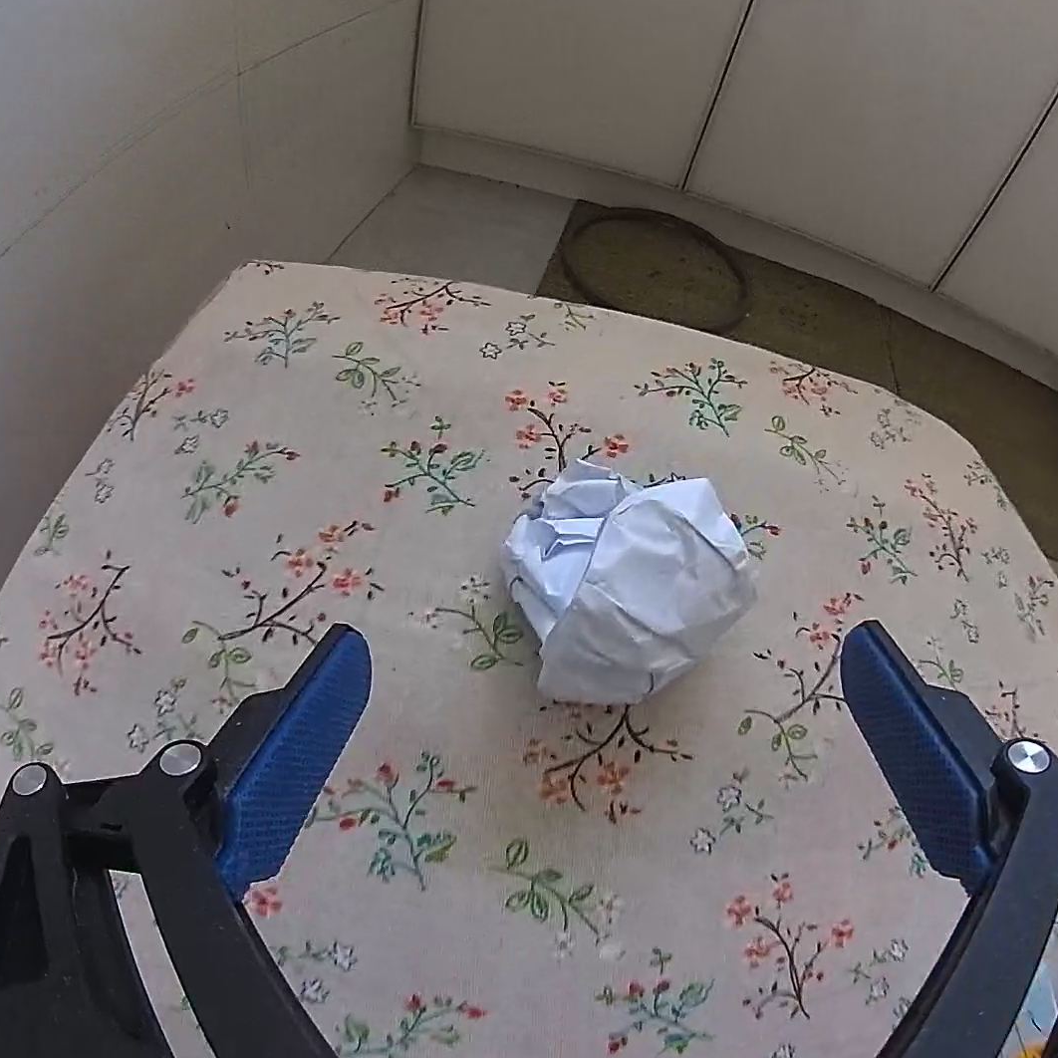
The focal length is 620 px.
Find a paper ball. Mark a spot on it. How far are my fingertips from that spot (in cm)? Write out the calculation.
Where the fingertips would meet: pixel (609, 625), depth: about 13.1 cm
Paper ball: pixel (632, 588), depth: about 15.8 cm
Forward = object depth - fingertip depth = 15.8 - 13.1 = 2.7 cm
Right of the fingertips: about 0.6 cm
Down from the fingertips: about -0.3 cm
Total distance = sqrt(forward^2 + right^2 + down^2) = sqrt(2.7^2 + 0.6^2 + (-0.3)^2) = 2.8 cm
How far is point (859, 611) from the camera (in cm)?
24.2
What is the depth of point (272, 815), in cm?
6.6
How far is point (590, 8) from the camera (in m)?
0.582
